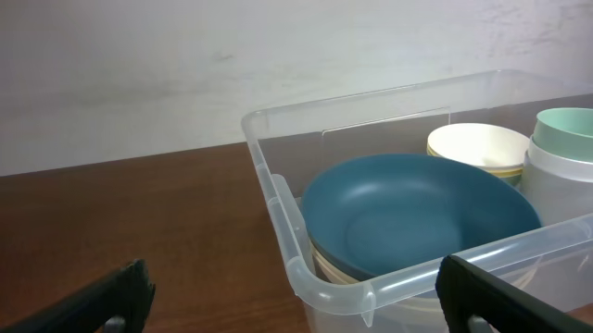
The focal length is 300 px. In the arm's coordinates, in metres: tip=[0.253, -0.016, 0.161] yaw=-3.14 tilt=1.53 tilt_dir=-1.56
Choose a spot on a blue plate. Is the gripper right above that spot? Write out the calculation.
Blue plate: at (418, 212)
Spot straight below the gripper: below the picture
Gap right in the picture: about 0.122 m
Gap up in the picture: about 0.203 m
Picture right, in the arm's axes = (cos(yaw), sin(yaw)) = (cos(-3.14), sin(-3.14)) = (-1.000, -0.002)
Picture up, in the arm's axes = (-sin(yaw), cos(yaw)) = (0.002, -1.000)
Move = gap right * picture right + gap up * picture up = 0.122 * (-1.000, -0.002) + 0.203 * (0.002, -1.000) = (-0.122, -0.203) m
Goal = tip + move = (0.253, -0.016) + (-0.122, -0.203) = (0.131, -0.219) m
Length of the move = sqrt((-0.122)^2 + (-0.203)^2) = 0.237 m
Lined up (within 0.02 m)? 0.237 >= 0.02, so no
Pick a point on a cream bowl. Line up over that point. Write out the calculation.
Cream bowl: at (477, 146)
Spot straight below the gripper: below the picture
Gap right in the picture: about 0.236 m
Gap up in the picture: about 0.307 m
Picture right, in the arm's axes = (cos(yaw), sin(yaw)) = (cos(-3.14), sin(-3.14)) = (-1.000, -0.002)
Picture up, in the arm's axes = (-sin(yaw), cos(yaw)) = (0.002, -1.000)
Move = gap right * picture right + gap up * picture up = 0.236 * (-1.000, -0.002) + 0.307 * (0.002, -1.000) = (-0.235, -0.307) m
Goal = tip + move = (0.253, -0.016) + (-0.235, -0.307) = (0.018, -0.323) m
Length of the move = sqrt((-0.235)^2 + (-0.307)^2) = 0.387 m
Already lined up (within 0.02 m)? 0.387 >= 0.02, so no
